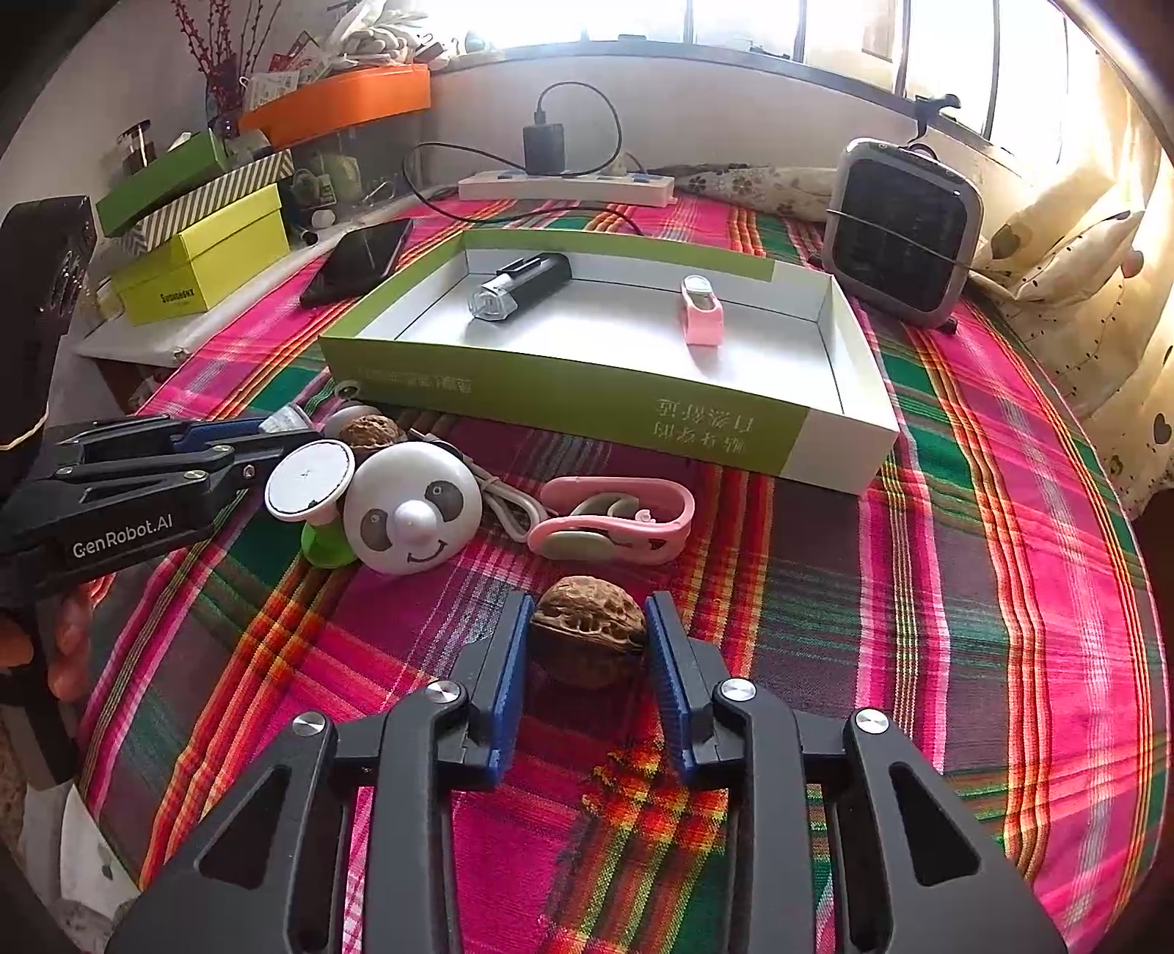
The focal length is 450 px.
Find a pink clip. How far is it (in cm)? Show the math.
Location: (650, 538)
Edge pixels: (608, 561), (613, 477)
Size in the image = √((613 − 608)² + (561 − 477)²) = 84 px
True size ≈ 2.6 cm
Distance = focal length × true size ÷ size in the image = 450 × 2.6 ÷ 84 = 13.9 cm
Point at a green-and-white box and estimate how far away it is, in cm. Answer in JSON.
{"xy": [519, 369], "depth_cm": 16.0}
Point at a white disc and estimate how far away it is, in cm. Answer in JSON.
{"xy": [303, 488], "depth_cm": 12.2}
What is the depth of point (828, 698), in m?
0.109
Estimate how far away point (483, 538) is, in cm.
14.8
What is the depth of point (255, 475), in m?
0.129
